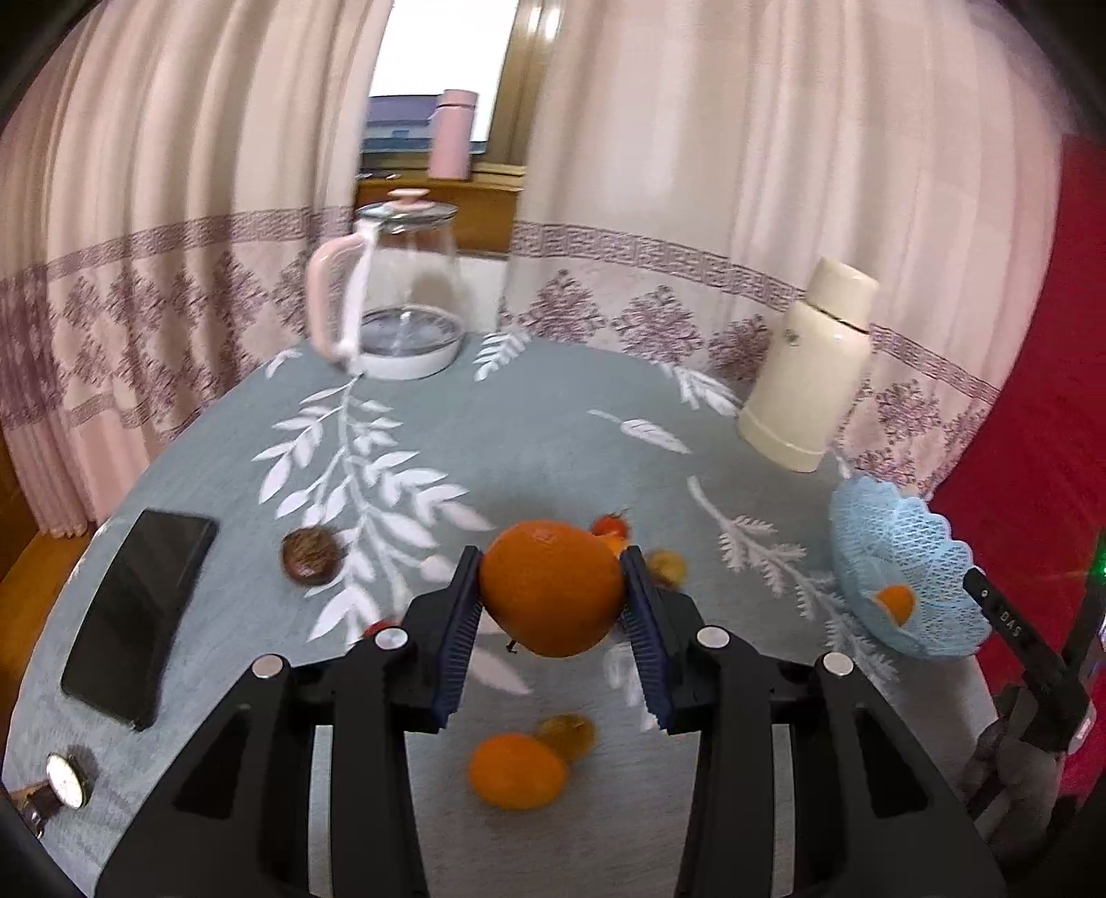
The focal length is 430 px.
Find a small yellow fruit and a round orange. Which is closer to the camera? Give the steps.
Small yellow fruit: at (570, 734), depth: about 16.7 cm
Round orange: at (551, 581), depth: about 9.5 cm
Compare the depths: 9.5 < 16.7
Closer to the camera: round orange
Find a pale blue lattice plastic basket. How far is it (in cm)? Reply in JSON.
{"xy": [889, 541], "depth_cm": 33.4}
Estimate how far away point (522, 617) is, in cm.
9.6
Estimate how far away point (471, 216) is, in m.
0.57
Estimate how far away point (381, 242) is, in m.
0.37
